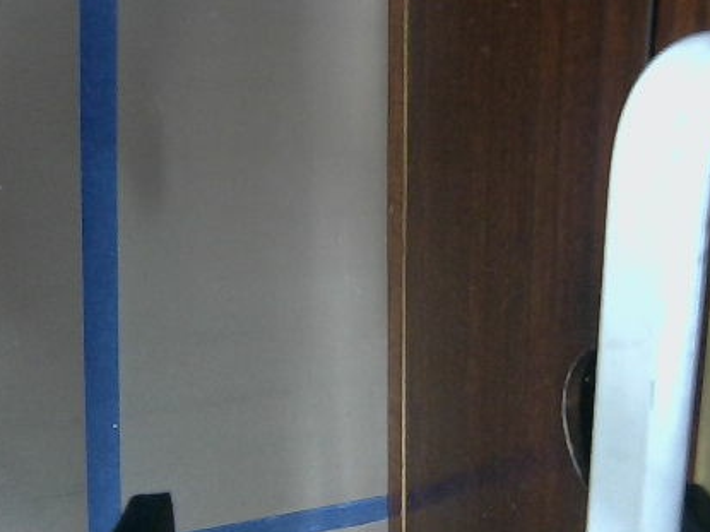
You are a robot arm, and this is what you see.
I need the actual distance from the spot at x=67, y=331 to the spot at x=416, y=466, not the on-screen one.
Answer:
12.0 cm
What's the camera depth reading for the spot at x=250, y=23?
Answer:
23.5 cm
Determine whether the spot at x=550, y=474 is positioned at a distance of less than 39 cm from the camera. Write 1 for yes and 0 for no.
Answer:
1
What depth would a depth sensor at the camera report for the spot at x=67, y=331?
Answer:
23.5 cm
